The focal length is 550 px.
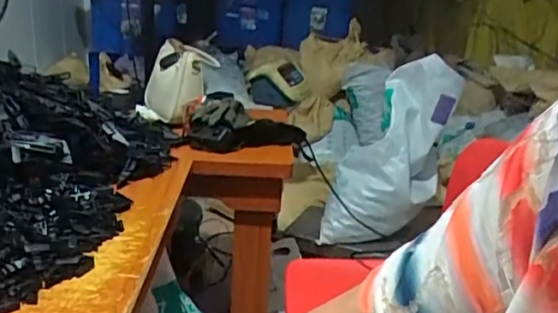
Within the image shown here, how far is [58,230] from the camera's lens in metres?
0.723

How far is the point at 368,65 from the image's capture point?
8.657ft

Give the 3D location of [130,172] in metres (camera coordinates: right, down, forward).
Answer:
(-0.254, 0.027, 0.948)

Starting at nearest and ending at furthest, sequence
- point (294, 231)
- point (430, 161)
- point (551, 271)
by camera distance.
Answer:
point (551, 271)
point (430, 161)
point (294, 231)

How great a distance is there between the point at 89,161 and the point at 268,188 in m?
0.375

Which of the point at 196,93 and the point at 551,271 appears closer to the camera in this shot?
the point at 551,271

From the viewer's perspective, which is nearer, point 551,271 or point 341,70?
point 551,271

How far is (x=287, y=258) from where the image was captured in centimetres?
155.9

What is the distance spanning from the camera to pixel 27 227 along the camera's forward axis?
691 mm

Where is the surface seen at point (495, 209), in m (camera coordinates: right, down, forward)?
(0.100, 0.025, 0.257)

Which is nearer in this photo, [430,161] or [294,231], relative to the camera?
[430,161]

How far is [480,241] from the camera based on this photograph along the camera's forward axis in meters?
0.260

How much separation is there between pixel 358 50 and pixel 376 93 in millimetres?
239

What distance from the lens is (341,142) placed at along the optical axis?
257.0 cm

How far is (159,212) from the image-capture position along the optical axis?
2.805 ft

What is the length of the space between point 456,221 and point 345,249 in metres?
1.494

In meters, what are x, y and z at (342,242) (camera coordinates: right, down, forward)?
(0.201, 0.271, 1.747)

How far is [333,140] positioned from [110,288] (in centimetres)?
192.9

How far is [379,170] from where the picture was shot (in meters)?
1.692

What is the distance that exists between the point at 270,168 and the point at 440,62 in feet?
2.448

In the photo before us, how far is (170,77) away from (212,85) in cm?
118.7

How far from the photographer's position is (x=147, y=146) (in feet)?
3.418

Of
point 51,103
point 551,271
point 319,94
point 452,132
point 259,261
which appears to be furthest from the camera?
point 452,132
